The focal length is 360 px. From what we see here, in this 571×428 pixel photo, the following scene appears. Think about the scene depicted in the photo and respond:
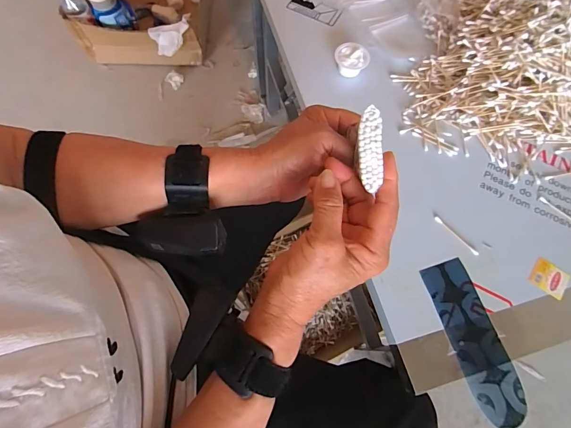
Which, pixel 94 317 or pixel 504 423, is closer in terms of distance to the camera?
pixel 94 317

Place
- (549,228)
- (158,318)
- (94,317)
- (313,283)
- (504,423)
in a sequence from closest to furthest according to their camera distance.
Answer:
(94,317) → (313,283) → (158,318) → (504,423) → (549,228)

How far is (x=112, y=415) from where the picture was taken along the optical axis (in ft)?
0.623

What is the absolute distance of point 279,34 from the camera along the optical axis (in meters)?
0.610

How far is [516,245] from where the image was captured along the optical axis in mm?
490

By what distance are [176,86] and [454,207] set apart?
0.913 metres

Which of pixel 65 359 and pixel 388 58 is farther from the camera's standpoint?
pixel 388 58

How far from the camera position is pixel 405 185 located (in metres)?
0.515

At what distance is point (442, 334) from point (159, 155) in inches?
15.27

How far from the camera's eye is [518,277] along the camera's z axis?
0.476 metres

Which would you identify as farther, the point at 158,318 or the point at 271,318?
the point at 158,318

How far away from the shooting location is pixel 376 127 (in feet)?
0.846

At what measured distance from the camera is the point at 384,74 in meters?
0.579

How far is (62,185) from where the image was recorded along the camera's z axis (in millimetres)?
277

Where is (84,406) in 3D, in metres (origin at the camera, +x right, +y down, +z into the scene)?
(-0.096, 0.092, 0.177)

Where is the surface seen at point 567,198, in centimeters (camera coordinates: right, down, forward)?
(40.3, -2.3, 51.4)

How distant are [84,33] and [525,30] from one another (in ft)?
3.627

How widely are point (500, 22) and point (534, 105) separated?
13.5 centimetres

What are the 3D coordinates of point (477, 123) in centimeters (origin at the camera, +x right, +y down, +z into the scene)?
(28.6, -13.5, 53.4)

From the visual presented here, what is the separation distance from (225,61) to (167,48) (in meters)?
0.181

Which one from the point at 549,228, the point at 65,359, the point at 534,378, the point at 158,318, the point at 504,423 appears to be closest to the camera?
the point at 65,359

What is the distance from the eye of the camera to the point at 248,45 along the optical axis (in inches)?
45.18

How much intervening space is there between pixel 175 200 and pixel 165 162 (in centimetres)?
3.3
